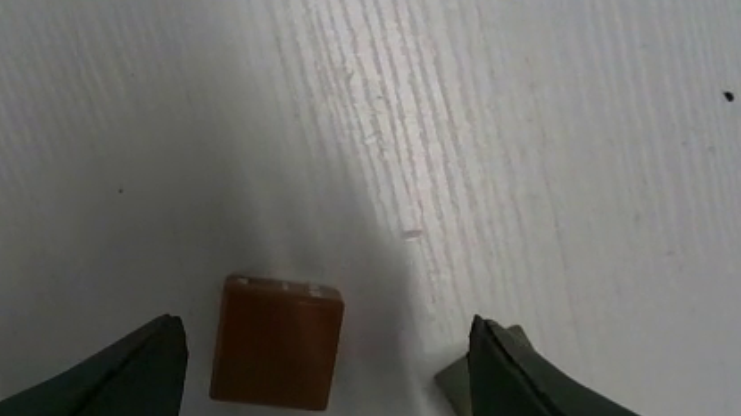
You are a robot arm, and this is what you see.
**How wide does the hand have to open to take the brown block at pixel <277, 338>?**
Close to 0.029 meters.

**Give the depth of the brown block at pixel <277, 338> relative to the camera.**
It's 0.171 meters away.

